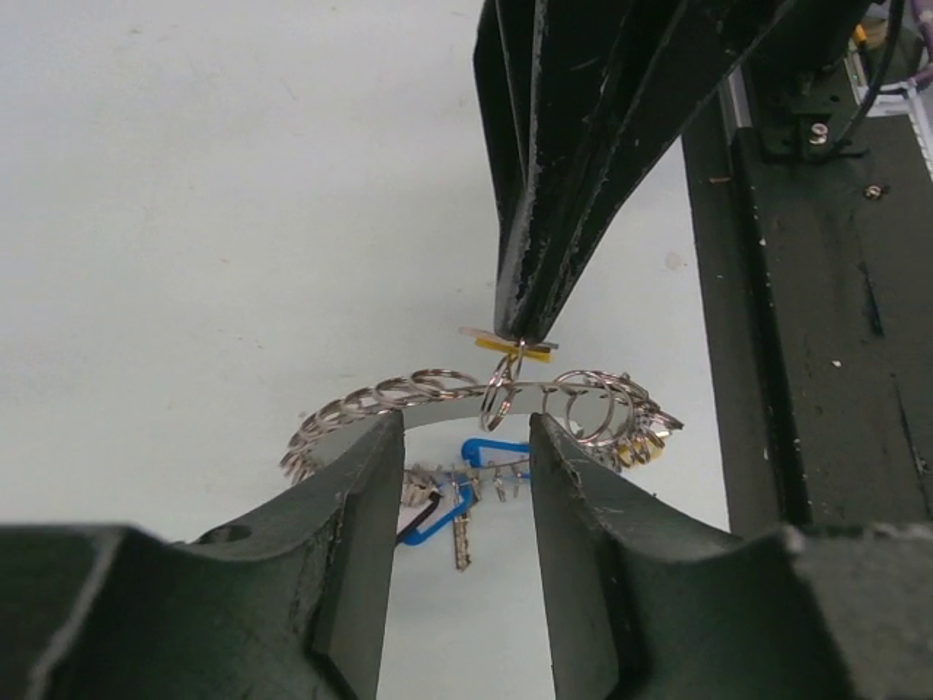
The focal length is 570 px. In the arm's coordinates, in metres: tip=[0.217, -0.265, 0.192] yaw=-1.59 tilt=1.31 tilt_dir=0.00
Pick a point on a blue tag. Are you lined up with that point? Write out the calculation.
Blue tag: at (435, 527)
Where the gripper would land if lowered vertically: (498, 522)
Gap right in the picture ≈ -0.035 m
Gap up in the picture ≈ -0.002 m
Picture right, in the arm's axes = (cos(yaw), sin(yaw)) = (cos(-1.59), sin(-1.59)) = (-0.019, -1.000)
Picture up, in the arm's axes = (-sin(yaw), cos(yaw)) = (1.000, -0.019)
Move = gap right × picture right + gap up × picture up = -0.035 × (-0.019, -1.000) + (-0.002) × (1.000, -0.019) = (-0.001, 0.035) m
New position = tip + move = (0.217, -0.265) + (-0.001, 0.035) = (0.216, -0.230) m
Length of the move = √((-0.001)² + 0.035²) = 0.035 m
Lined up (within 0.02 m)? 0.035 ≥ 0.02, so no
